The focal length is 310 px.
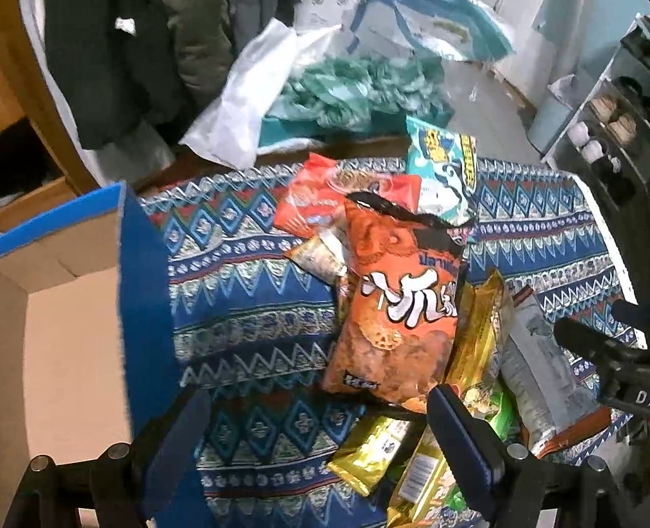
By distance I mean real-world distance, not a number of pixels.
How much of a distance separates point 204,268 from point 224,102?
262 millimetres

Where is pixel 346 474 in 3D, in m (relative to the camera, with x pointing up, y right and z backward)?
(-0.165, 0.019, -0.206)

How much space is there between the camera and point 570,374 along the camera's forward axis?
0.589ft

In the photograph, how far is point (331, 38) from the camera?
0.482 m

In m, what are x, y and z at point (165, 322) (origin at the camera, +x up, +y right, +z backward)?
(-0.049, -0.140, -0.244)

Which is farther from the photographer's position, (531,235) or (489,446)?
(531,235)

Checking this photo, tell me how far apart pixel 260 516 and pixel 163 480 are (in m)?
0.191

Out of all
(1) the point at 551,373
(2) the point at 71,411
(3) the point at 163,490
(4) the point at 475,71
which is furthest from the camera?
(4) the point at 475,71

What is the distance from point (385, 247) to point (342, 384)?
0.100m

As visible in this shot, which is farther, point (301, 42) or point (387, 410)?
point (301, 42)

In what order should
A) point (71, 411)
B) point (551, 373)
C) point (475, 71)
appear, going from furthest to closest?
1. point (475, 71)
2. point (71, 411)
3. point (551, 373)

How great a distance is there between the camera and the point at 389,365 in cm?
19.9

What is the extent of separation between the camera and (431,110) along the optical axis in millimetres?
460

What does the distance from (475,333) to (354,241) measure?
0.117 metres

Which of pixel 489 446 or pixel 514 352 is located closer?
pixel 489 446

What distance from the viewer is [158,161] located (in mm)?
679

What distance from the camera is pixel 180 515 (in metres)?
0.135

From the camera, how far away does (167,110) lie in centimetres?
43.2

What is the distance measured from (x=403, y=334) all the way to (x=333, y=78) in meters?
0.376

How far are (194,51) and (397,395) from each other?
485 millimetres

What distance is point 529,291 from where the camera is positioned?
10.39 inches

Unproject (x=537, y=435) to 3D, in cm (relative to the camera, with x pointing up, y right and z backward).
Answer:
(-12.3, 16.5, -16.9)

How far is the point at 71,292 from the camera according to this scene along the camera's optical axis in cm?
26.8
